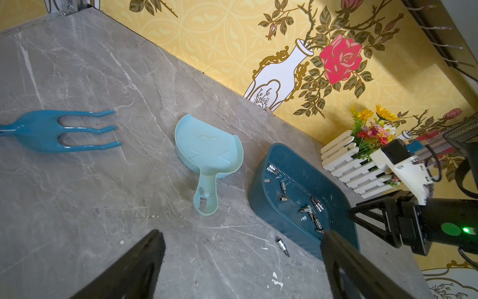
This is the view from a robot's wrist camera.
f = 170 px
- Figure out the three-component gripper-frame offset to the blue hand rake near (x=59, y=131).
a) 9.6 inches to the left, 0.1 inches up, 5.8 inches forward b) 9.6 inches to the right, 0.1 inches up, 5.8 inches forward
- a
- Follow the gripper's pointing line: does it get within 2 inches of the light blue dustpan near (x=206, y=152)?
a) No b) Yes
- a
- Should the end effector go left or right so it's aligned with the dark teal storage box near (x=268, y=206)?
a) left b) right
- b
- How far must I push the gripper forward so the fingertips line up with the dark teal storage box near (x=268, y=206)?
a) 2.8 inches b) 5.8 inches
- b
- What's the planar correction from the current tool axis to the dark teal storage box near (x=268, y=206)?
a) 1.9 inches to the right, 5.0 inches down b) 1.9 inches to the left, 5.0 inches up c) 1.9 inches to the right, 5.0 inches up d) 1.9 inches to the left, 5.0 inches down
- a
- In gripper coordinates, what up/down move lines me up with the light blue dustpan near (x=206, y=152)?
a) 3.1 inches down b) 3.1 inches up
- a
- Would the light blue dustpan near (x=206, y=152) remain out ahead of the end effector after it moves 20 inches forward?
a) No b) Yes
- a
